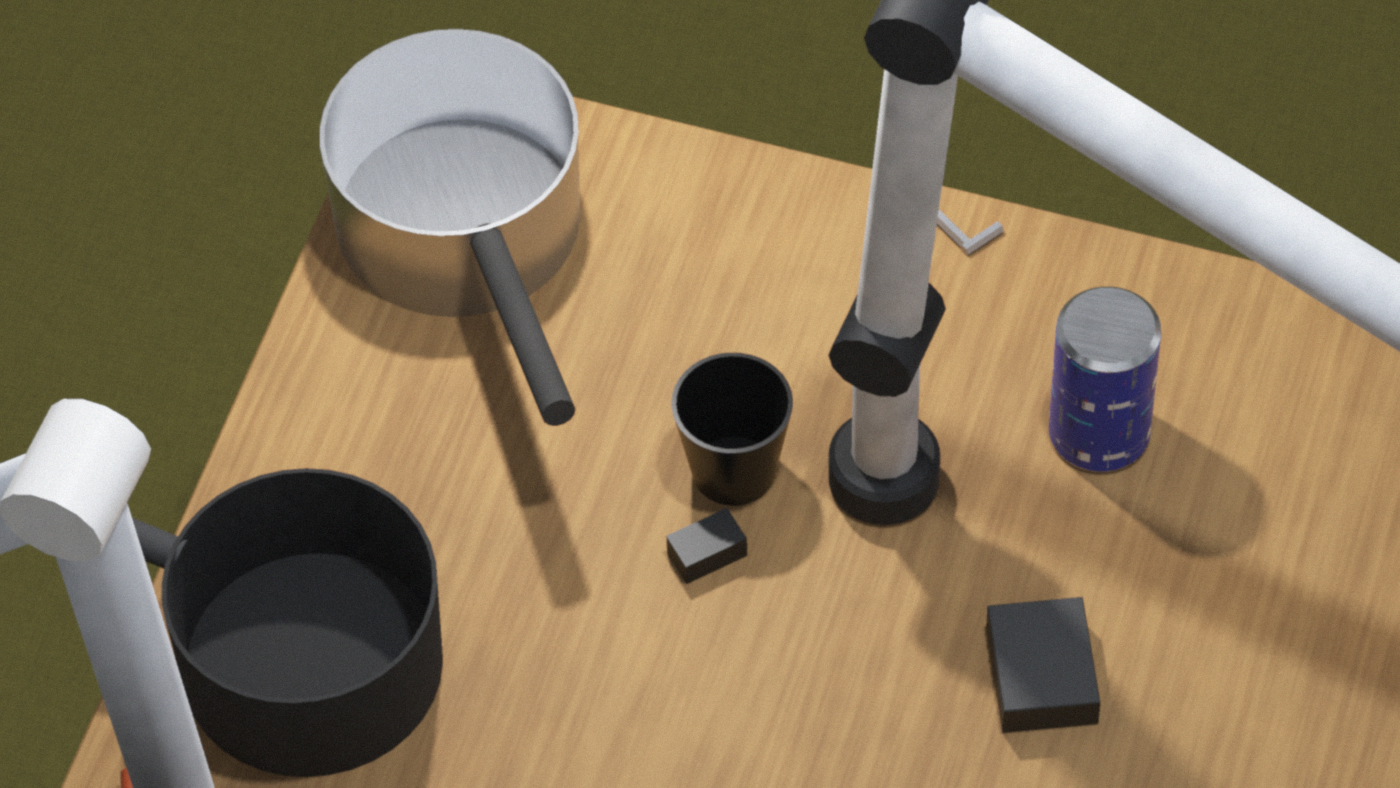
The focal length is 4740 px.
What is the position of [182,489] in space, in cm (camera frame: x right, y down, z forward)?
(-41.7, 7.7, 382.2)

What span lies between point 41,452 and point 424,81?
845mm

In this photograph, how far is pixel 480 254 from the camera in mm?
3053

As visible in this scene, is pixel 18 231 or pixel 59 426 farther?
pixel 18 231

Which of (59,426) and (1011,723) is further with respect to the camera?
(1011,723)

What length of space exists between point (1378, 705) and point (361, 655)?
25.14 inches

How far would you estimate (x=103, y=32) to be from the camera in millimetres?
4088

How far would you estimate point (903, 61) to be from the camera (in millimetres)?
2645

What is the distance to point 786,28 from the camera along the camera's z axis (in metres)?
4.076

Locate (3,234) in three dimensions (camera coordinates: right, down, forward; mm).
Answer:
(-583, -134, 3969)

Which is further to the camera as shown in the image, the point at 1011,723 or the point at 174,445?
the point at 174,445

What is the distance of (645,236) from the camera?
3.175 metres

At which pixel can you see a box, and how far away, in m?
[1042,664], 2.949 m

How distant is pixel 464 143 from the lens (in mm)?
3216

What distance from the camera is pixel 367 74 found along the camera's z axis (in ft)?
10.344

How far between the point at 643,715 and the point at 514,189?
1.372 ft

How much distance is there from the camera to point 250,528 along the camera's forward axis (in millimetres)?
2993

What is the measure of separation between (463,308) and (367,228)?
9.2 centimetres
